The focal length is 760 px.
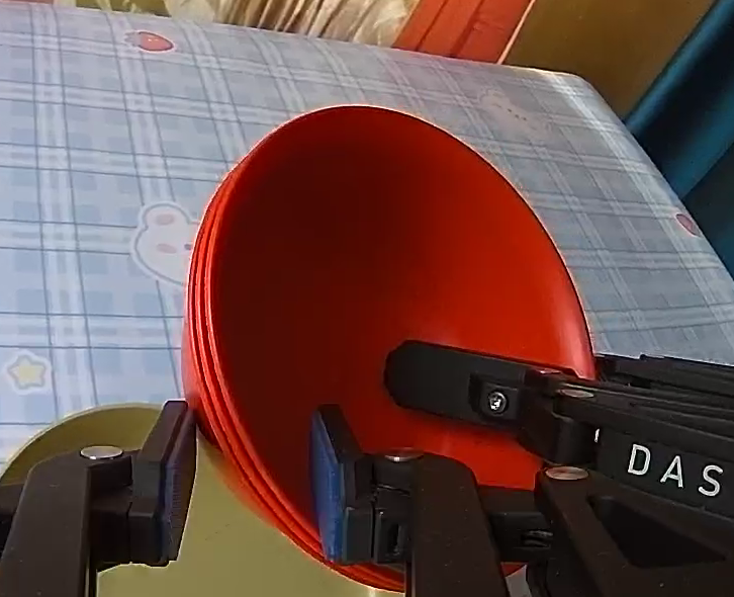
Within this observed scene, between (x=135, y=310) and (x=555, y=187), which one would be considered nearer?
(x=135, y=310)

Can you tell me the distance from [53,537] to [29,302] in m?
0.230

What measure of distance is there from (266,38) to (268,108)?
86 mm

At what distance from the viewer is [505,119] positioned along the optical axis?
0.551 metres

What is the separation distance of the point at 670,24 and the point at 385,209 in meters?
0.649

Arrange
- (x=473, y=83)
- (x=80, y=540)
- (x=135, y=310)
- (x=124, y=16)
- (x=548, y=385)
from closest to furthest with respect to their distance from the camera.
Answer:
(x=80, y=540) < (x=548, y=385) < (x=135, y=310) < (x=124, y=16) < (x=473, y=83)

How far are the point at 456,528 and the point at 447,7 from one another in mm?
566

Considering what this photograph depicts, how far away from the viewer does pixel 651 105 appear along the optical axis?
2.554 feet

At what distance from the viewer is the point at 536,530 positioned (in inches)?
3.69

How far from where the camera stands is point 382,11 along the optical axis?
57.4 cm

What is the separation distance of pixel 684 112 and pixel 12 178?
2.260 ft

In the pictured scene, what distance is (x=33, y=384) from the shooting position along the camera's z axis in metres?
0.262

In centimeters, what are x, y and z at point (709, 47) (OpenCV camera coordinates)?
(36.9, -25.2, 70.9)

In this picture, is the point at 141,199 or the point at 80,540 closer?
the point at 80,540

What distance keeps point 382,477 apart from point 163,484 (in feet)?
0.105

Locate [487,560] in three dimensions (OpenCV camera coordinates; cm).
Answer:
(1.4, 2.8, 7.8)

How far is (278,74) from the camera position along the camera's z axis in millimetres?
458

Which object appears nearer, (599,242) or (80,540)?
(80,540)

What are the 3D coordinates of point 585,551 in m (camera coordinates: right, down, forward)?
(0.025, 0.028, 0.079)

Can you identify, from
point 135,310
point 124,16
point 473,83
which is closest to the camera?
point 135,310

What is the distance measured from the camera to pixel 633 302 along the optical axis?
0.478 meters

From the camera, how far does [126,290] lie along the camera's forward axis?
30.7 centimetres

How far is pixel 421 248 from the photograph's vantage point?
223mm
